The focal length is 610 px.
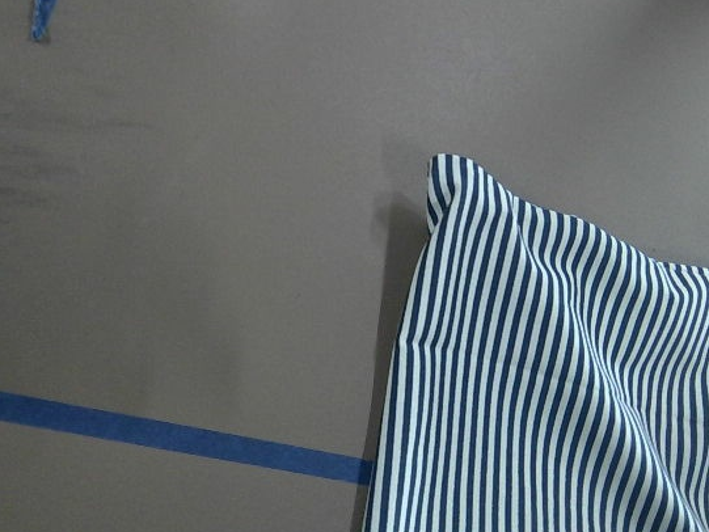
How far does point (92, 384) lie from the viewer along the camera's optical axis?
0.741ft

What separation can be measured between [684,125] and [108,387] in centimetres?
34.2

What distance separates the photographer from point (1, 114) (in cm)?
23.9

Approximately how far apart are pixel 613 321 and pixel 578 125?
110 mm

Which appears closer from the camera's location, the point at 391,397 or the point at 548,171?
the point at 391,397

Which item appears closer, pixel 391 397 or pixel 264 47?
pixel 391 397

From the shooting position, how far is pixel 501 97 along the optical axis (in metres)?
0.32

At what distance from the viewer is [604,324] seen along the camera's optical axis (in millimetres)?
300

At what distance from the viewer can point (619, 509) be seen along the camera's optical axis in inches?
11.04

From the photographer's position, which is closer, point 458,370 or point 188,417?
point 188,417

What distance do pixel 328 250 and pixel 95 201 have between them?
99 millimetres

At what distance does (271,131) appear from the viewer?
0.28 m

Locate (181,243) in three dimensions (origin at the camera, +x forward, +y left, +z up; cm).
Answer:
(25.0, 7.2, 0.9)

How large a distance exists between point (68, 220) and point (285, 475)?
13.2cm

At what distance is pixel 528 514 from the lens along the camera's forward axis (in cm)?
26.7

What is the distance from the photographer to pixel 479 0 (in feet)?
1.10

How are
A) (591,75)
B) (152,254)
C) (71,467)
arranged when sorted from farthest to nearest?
(591,75) > (152,254) > (71,467)

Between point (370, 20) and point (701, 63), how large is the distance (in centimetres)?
21.9

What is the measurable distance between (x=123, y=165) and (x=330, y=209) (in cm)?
9.0

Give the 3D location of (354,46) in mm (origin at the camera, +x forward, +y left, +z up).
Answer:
(302, 0, 109)

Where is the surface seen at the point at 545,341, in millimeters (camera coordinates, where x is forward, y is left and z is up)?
(278, -86, -34)

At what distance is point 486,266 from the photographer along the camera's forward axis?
0.28 m

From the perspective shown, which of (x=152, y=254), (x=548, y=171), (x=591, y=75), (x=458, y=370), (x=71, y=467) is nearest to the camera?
(x=71, y=467)
